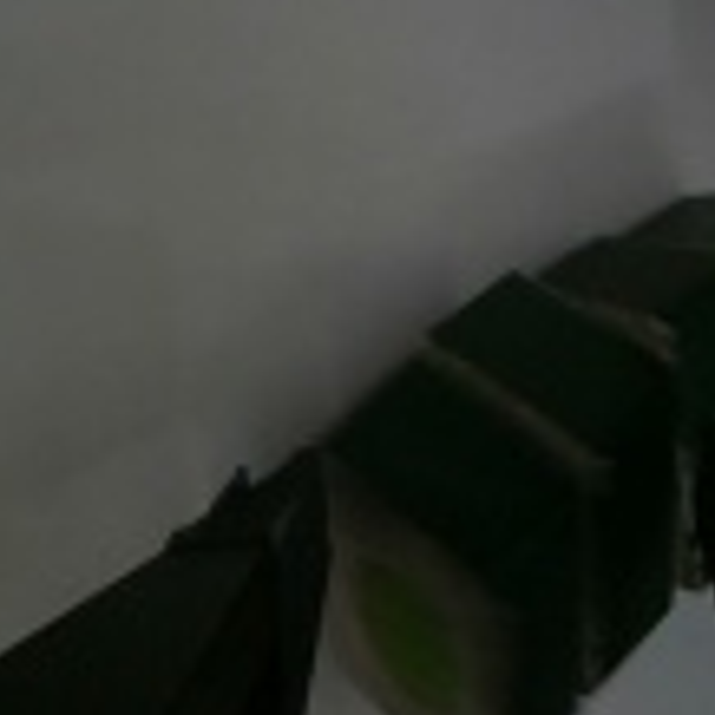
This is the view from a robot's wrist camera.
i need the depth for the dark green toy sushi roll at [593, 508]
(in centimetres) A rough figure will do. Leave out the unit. 15
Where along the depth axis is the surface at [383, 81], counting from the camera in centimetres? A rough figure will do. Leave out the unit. 18
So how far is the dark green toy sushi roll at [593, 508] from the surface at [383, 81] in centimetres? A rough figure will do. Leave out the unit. 7
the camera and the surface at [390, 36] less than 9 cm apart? no
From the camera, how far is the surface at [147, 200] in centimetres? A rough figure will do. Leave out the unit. 17
